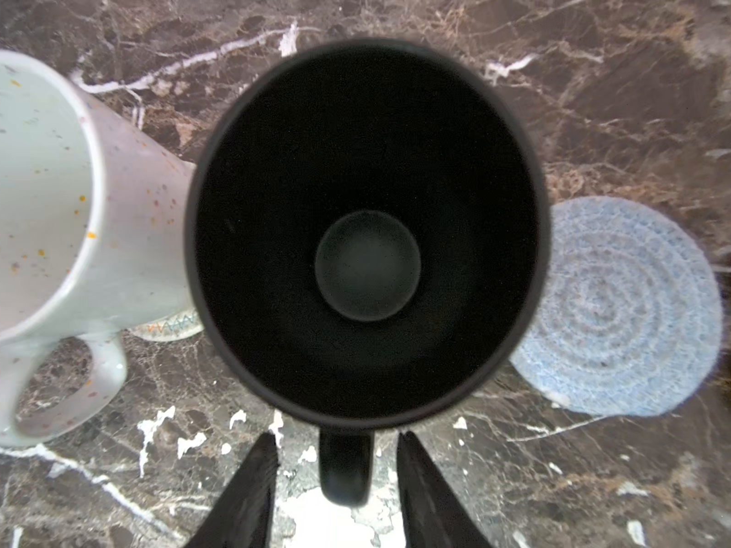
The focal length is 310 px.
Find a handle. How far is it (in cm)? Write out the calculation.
Pixel: (345, 469)
Edges: (319, 466), (372, 470)
Apparent size = √((372 − 319)² + (470 − 466)²) = 53 px
Real size ≈ 1.5 cm
Distance from the camera = focal length × real size ÷ apparent size = 310 × 1.5 ÷ 53 = 8.8 cm
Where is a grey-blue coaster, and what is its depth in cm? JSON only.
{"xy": [614, 309], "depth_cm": 15.7}
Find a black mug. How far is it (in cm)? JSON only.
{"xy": [365, 227], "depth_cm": 16.6}
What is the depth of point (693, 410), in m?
0.155
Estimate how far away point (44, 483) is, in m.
0.201
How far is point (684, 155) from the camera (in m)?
0.162
